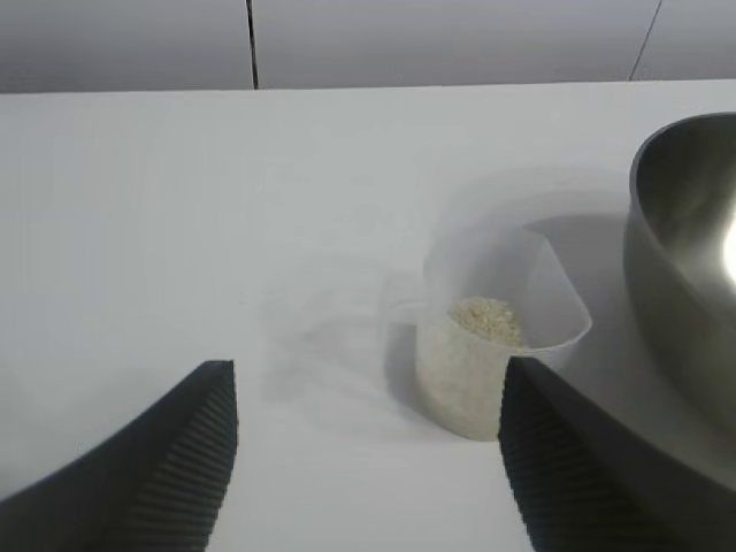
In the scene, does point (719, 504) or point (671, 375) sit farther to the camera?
point (671, 375)

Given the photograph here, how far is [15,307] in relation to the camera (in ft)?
1.025

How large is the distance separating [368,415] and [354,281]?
0.289ft

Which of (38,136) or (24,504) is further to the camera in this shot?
(38,136)

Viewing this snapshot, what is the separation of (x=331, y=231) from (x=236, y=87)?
261mm

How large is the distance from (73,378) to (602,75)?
578 millimetres

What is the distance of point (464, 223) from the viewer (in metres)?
0.381

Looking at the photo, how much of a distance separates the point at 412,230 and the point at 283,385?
0.136 metres

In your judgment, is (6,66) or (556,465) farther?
(6,66)

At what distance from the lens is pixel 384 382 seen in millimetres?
292

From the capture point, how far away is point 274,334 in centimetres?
31.2

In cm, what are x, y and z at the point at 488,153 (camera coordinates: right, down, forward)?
(8.4, -7.8, 44.1)

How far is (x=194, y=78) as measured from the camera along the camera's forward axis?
0.548 meters

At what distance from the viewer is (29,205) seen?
1.204ft

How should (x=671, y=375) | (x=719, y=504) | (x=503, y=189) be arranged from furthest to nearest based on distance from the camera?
(x=503, y=189) > (x=671, y=375) > (x=719, y=504)

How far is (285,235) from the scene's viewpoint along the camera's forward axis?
366mm

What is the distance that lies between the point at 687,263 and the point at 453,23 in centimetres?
33.4

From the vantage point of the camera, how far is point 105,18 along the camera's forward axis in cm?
49.8

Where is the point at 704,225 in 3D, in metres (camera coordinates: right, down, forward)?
(0.187, -0.019, 0.340)

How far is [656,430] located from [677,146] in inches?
5.57

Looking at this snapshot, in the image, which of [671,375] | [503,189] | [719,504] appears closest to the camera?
[719,504]

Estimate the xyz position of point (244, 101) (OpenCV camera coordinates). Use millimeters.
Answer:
(-103, -124, 470)

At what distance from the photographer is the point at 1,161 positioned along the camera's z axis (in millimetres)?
395
